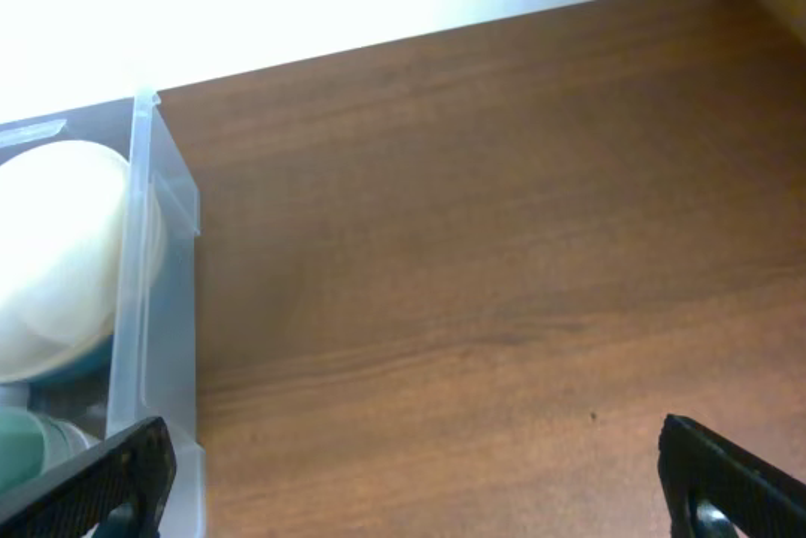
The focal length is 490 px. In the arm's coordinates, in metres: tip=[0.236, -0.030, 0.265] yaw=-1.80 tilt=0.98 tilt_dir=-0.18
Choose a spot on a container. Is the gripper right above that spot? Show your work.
Container: pixel (135, 386)
Spot straight below the gripper: (436, 528)
Gap right in the image ~ -0.167 m
Gap up in the image ~ 0.065 m
Image right, in the arm's axes = (cos(yaw), sin(yaw)) = (cos(-1.80), sin(-1.80)) = (-0.227, -0.974)
Image up, in the arm's axes = (-sin(yaw), cos(yaw)) = (0.974, -0.227)
Move = gap right * image right + gap up * image up = -0.167 * (-0.227, -0.974) + 0.065 * (0.974, -0.227) = (0.101, 0.148) m
New position = tip + move = (0.236, -0.030) + (0.101, 0.148) = (0.337, 0.118) m
Distance to move = sqrt(0.101**2 + 0.148**2) = 0.179 m
Lined up (within 0.02 m)? 0.179 >= 0.02, so no
